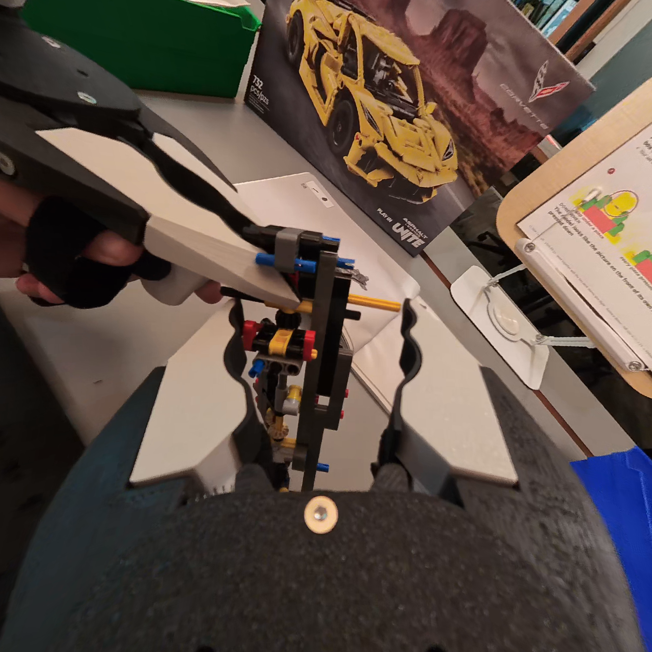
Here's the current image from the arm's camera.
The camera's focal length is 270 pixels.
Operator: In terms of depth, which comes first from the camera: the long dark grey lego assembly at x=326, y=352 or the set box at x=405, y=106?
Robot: long dark grey lego assembly
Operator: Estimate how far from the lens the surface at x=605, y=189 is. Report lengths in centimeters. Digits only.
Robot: 33.2
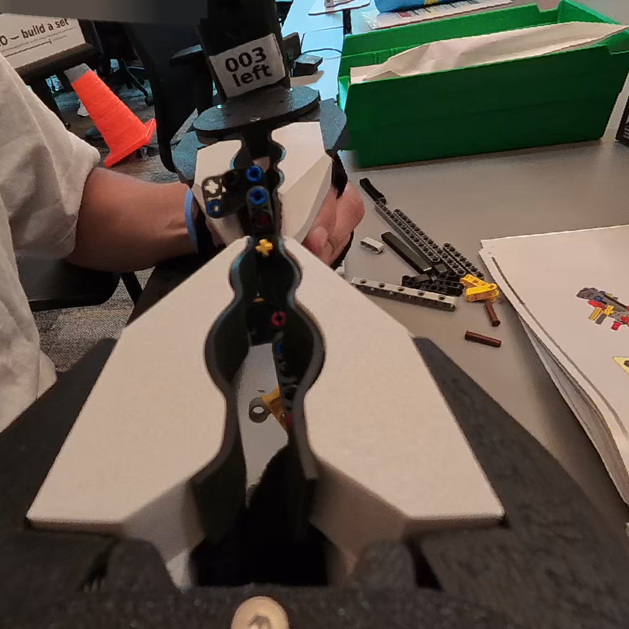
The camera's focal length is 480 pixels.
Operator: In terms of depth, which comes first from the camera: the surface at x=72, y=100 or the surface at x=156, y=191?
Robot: surface at x=156, y=191
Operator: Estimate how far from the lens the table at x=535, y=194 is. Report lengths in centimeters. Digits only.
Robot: 49.3
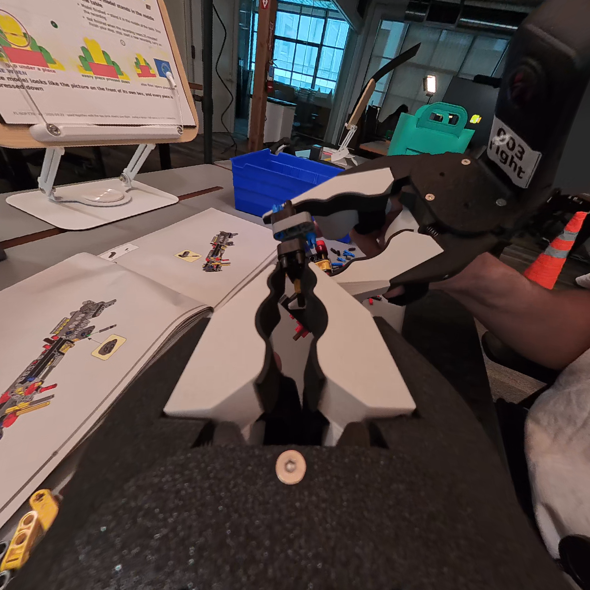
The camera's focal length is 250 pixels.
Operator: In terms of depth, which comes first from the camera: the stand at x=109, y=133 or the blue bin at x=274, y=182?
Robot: stand
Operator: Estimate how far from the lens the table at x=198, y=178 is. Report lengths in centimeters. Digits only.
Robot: 67.1
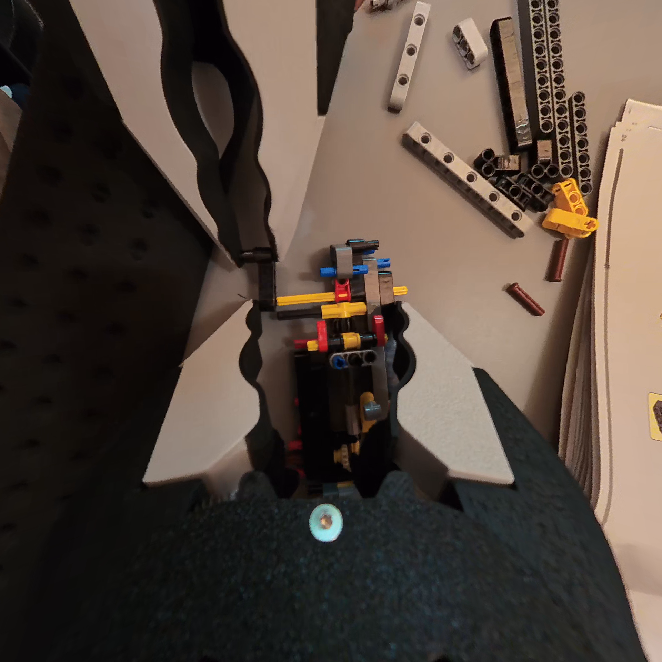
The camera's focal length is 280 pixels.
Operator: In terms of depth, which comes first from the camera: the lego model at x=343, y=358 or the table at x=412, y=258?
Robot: lego model
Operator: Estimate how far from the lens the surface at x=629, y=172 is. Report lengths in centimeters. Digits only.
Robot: 15.6
